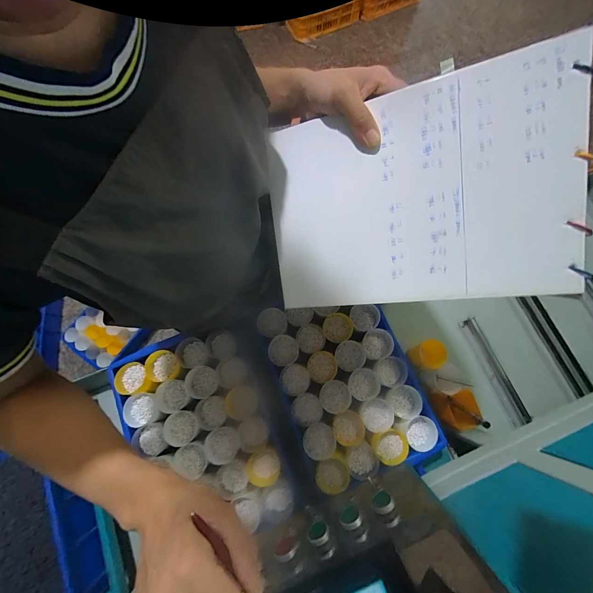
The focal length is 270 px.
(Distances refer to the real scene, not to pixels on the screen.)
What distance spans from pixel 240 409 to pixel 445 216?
1.603 feet

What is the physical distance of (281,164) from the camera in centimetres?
32.2

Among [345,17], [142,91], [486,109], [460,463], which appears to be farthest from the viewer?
[345,17]

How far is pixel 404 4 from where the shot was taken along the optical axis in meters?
1.572

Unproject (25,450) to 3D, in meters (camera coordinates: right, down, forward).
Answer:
(-0.247, 0.141, 0.253)

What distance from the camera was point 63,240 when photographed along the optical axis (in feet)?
0.601

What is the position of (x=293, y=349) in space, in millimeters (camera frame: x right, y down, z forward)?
(-5, 115, 583)

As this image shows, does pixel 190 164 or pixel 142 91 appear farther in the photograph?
pixel 190 164

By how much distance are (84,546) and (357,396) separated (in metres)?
0.599

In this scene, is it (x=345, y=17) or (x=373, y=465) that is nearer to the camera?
(x=373, y=465)

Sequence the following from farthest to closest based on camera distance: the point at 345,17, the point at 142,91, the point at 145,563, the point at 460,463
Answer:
the point at 345,17, the point at 460,463, the point at 145,563, the point at 142,91

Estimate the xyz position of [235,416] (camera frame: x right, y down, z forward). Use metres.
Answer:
(-0.120, 0.238, 0.538)

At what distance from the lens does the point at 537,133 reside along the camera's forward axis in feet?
0.745

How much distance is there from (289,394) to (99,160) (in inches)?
19.59

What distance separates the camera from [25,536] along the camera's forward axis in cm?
52.4

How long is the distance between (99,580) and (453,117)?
36.35 inches

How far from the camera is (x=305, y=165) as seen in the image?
12.50 inches

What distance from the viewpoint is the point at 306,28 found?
162.0 cm

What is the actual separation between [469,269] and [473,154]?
0.105 m

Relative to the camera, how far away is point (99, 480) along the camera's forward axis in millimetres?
247

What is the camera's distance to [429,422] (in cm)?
53.9

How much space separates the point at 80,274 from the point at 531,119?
379mm

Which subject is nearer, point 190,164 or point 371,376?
point 190,164
